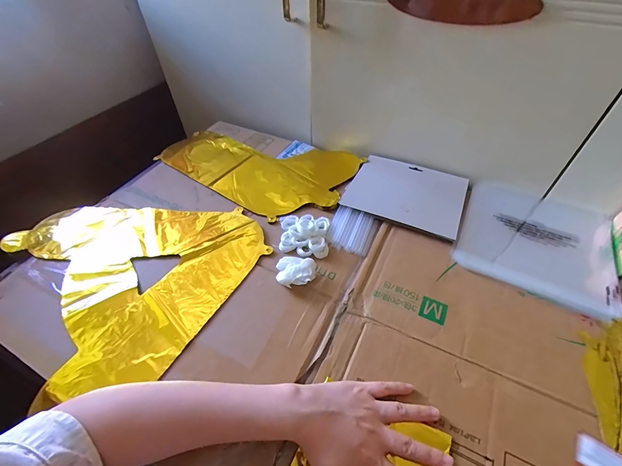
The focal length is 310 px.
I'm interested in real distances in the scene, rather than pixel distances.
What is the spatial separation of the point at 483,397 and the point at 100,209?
64.3 cm

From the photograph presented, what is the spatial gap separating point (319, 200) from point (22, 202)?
958mm

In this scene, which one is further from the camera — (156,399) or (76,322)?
(76,322)

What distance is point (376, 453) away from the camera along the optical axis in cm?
29.6

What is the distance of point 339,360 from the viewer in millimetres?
376

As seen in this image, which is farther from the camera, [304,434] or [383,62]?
[383,62]

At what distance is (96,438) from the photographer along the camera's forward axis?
0.880ft

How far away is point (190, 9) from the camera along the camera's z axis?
102.8cm

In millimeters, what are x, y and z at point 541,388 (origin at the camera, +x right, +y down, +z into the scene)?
(263, 177, 353)

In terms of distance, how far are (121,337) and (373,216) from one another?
15.99 inches

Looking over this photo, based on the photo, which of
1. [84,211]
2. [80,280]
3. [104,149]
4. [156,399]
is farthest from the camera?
[104,149]

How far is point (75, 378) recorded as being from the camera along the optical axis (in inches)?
14.36

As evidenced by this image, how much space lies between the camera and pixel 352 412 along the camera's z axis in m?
0.31

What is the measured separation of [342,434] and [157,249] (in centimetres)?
37.3

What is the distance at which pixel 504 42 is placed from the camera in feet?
1.95

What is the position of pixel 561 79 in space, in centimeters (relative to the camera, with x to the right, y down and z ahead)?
(48.2, -29.7, 59.6)

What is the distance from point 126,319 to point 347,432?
312 millimetres

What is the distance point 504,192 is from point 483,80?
23.5 cm

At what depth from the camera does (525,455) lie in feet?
1.02

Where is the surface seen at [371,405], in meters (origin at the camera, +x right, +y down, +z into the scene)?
(0.063, 0.181, 0.324)

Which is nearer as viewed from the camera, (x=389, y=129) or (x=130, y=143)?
(x=389, y=129)

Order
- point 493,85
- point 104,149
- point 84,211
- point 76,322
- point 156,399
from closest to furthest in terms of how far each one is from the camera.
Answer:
point 156,399
point 76,322
point 84,211
point 493,85
point 104,149

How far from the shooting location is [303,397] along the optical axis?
30.9cm
